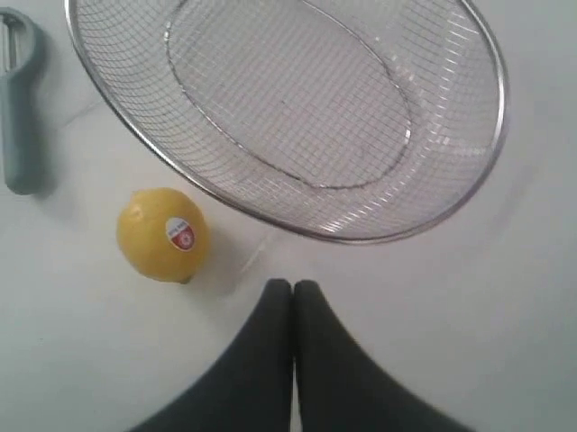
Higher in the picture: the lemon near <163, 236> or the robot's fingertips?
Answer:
the lemon near <163, 236>
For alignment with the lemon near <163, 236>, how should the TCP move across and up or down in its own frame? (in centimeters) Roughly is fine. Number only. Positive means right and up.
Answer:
-8, -4
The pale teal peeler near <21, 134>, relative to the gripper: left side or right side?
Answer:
left
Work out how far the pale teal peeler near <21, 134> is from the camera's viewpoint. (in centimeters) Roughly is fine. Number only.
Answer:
34
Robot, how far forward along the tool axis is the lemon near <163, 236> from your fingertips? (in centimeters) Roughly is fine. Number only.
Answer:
15
